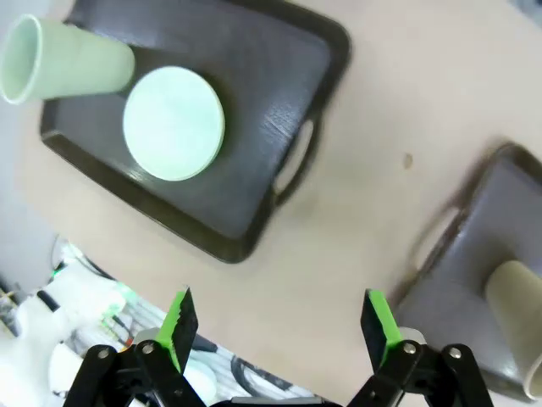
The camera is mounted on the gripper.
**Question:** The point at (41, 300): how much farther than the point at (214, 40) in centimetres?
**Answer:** 15.2 cm

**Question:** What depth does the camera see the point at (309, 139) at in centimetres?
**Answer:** 28.8 cm

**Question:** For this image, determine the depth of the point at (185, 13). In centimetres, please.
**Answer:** 30.1 cm

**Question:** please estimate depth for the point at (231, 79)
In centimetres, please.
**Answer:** 31.4 cm

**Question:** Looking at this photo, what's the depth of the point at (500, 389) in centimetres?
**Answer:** 32.6 cm

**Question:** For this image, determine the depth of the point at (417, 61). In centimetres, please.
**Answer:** 26.6 cm

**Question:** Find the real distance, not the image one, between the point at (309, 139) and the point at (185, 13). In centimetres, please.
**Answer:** 21.6 cm

